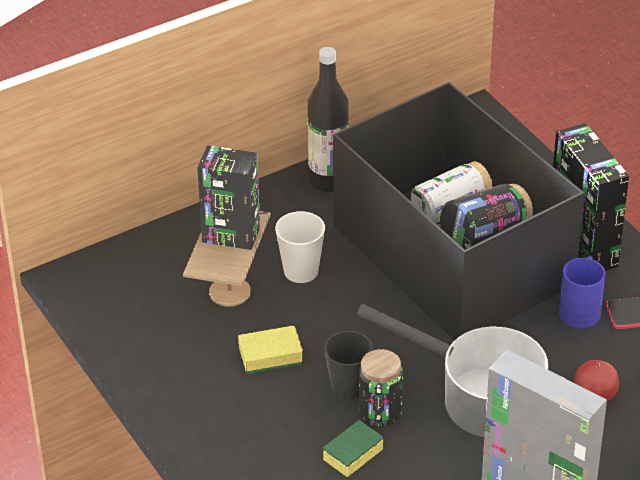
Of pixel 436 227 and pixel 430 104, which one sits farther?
pixel 430 104

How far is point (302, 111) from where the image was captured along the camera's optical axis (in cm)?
382.1

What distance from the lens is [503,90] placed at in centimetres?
554.5

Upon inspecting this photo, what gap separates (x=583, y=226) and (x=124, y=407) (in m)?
0.88

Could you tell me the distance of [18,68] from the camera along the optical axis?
18.503 ft

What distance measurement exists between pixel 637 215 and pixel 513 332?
1.82m

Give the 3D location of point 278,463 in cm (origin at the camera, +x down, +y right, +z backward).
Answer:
(36.6, -6.8, -333.4)

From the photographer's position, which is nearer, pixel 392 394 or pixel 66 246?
pixel 392 394

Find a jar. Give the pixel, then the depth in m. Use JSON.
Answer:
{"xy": [380, 388], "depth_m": 3.321}

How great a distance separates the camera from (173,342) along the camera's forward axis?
354.2cm

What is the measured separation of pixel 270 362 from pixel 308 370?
6.8 centimetres

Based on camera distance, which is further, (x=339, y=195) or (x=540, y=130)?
(x=540, y=130)

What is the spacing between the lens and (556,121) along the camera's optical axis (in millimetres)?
5444

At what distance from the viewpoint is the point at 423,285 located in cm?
355.4

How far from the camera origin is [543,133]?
5407mm

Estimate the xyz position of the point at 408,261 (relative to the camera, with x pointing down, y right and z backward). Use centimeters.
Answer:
(3.8, 15.5, -356.5)

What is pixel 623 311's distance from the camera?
357.6 centimetres

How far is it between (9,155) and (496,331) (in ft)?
2.91

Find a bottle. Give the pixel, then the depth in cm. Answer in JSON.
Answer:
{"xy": [325, 121], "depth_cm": 371.9}
